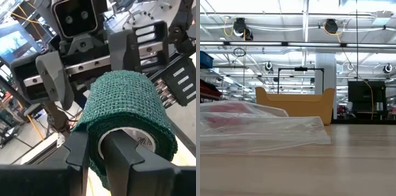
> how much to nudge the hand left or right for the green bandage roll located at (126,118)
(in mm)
13 millimeters right
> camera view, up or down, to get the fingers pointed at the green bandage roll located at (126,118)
up
